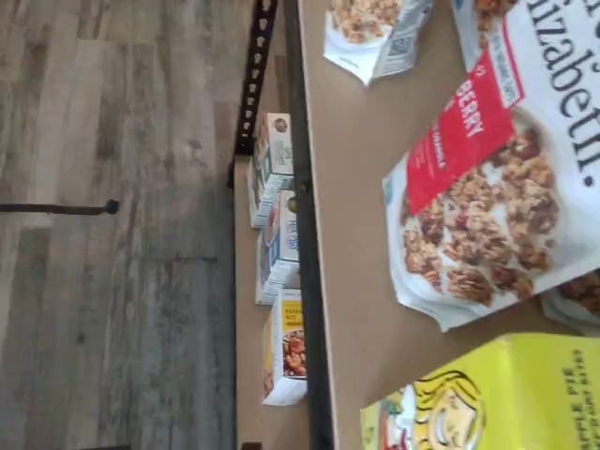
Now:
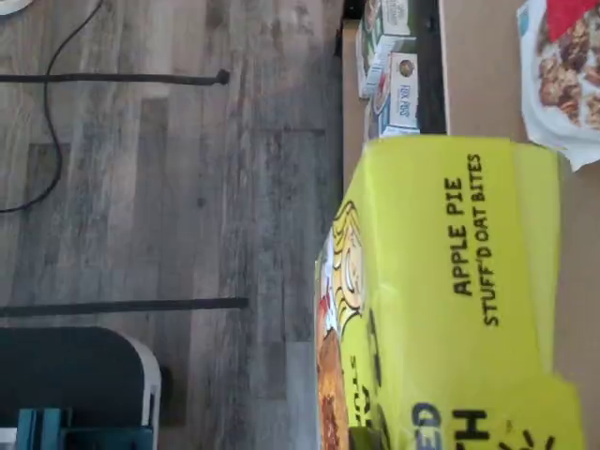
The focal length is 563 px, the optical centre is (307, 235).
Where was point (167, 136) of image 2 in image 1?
[47, 267]
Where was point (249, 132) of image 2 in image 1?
[138, 262]
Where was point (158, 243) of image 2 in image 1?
[30, 386]
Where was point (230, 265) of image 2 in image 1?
[111, 408]
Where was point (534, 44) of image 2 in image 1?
[398, 215]
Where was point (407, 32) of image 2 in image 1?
[292, 172]
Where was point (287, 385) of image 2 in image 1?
out of view
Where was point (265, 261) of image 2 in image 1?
[152, 400]
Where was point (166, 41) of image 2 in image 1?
[52, 171]
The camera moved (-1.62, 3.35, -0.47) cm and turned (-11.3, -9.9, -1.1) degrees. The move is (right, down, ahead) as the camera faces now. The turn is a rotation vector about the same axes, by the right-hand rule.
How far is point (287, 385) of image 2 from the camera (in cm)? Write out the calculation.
In image 1: out of view, so can't triangulate
Depth: about 100.9 cm
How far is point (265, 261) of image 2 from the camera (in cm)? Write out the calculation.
In image 1: (152, 400)
Lens distortion: small
Without the rotation = (152, 400) rotated by (11.3, 9.9, 1.1) degrees = (255, 279)
Parallax in y = 279 - 261 = 18 px
Pixels from centre = 279 - 235 = 44 px
Depth = (focal length * move down - pixels from centre * move ahead) / parallax = (563 * 3.35 - 44 * (-0.47)) / 18 = (1886.05 - (-20.68)) / 18 = 1906.73 / 18 = 105.9 cm
